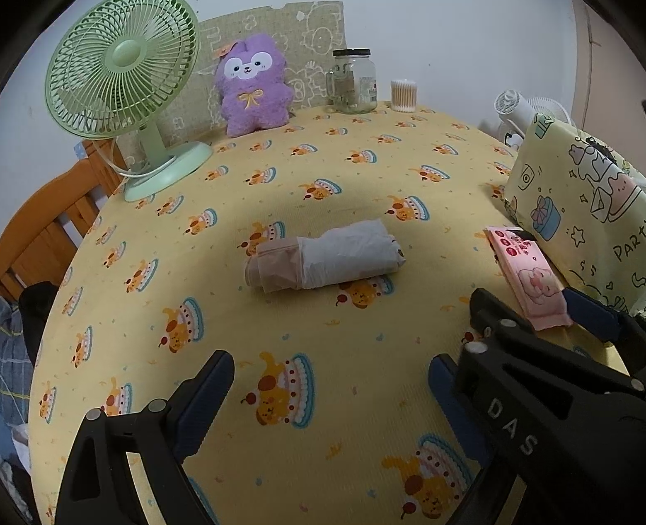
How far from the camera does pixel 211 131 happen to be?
46.4cm

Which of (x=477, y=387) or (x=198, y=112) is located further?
(x=198, y=112)

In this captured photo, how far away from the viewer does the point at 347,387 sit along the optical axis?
108mm

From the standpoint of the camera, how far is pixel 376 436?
90mm

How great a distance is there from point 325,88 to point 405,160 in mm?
368

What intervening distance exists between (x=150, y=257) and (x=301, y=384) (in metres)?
0.18

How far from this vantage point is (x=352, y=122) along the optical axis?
39.3 centimetres

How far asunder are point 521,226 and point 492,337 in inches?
5.71

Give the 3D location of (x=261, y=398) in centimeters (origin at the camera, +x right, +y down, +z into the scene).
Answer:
(-3.0, 6.5, 10.8)

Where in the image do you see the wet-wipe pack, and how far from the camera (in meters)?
[527, 279], 0.125 meters

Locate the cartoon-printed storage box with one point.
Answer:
(583, 209)

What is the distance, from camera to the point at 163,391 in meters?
0.11

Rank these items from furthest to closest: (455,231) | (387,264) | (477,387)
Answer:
(455,231), (387,264), (477,387)

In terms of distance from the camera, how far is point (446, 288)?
14.0 centimetres

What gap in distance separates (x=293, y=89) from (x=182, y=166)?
1.030 feet

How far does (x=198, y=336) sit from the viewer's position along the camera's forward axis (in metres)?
0.14

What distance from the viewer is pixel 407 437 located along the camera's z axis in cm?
8.7

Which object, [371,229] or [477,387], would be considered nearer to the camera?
[477,387]

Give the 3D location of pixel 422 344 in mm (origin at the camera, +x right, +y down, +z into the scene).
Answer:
(51, 41, 118)
